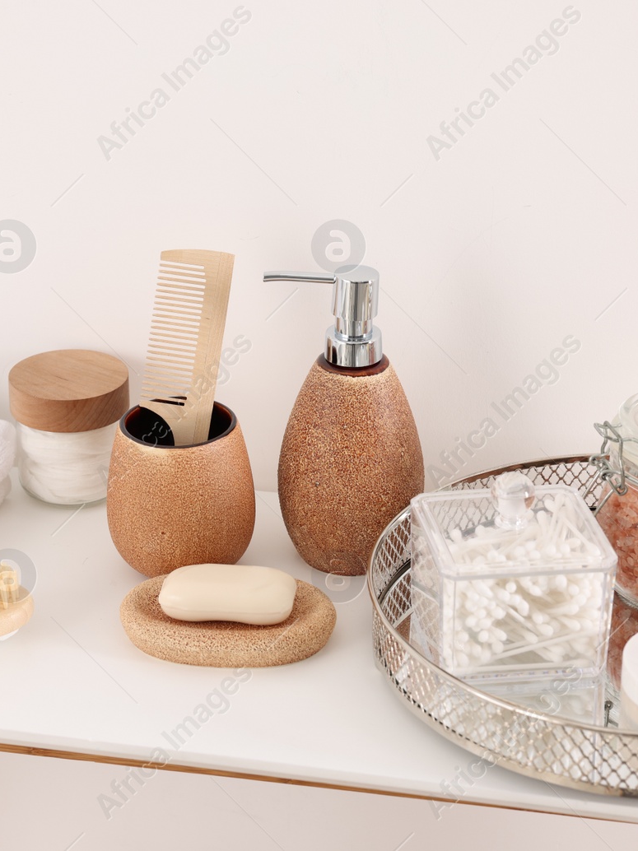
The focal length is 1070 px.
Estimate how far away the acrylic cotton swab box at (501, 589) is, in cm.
57.2
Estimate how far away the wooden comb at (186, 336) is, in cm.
71.2
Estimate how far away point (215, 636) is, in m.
0.649
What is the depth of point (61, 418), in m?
0.793
